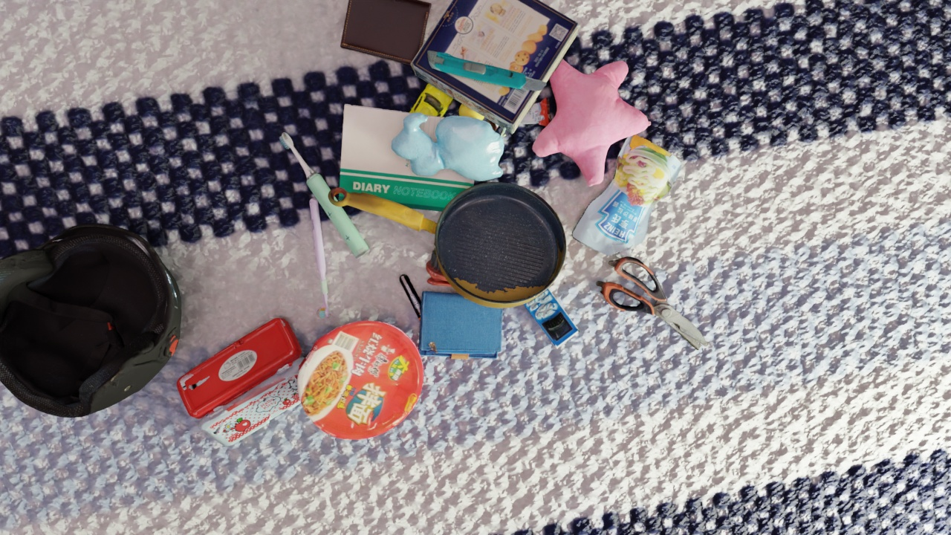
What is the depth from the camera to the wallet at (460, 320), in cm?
108.9
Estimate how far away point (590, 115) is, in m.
1.009
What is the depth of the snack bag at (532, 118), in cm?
106.3
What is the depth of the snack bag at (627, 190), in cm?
109.0
